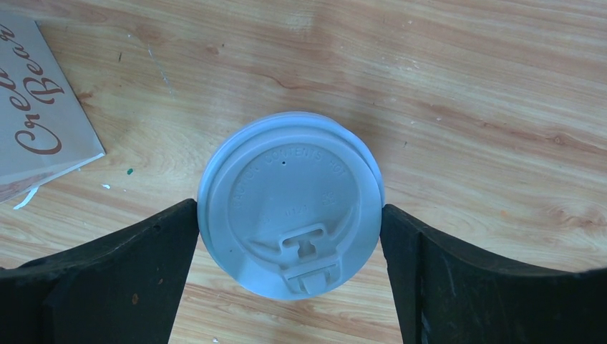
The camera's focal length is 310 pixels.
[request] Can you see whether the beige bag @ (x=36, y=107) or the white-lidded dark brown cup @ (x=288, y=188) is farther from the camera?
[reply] beige bag
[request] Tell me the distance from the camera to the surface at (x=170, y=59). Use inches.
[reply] 9.0
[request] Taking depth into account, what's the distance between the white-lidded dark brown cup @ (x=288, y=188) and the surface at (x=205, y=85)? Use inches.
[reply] 5.4
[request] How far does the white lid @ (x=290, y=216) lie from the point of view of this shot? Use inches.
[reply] 5.4
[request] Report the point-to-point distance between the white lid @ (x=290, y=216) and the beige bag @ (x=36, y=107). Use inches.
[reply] 7.3
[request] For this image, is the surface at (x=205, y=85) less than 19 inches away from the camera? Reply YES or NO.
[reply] YES.
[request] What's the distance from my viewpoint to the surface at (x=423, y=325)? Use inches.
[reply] 3.7
